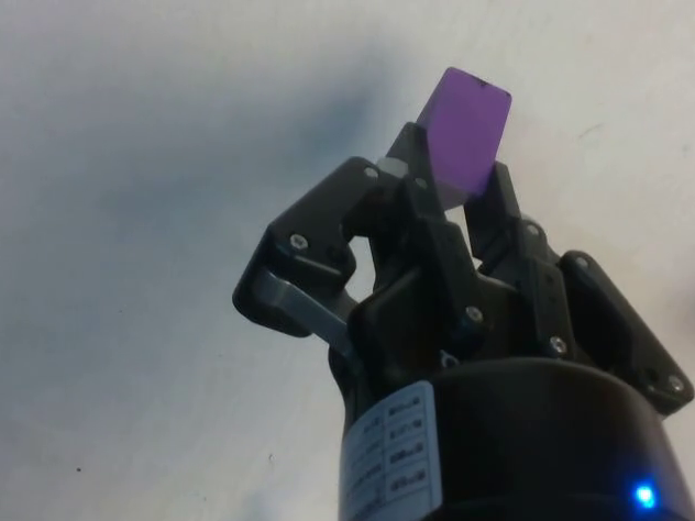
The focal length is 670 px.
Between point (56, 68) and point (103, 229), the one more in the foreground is point (56, 68).
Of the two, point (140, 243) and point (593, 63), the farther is point (140, 243).
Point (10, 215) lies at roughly 14 in from the camera.
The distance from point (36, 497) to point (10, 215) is 9 in.
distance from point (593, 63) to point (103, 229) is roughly 10 in
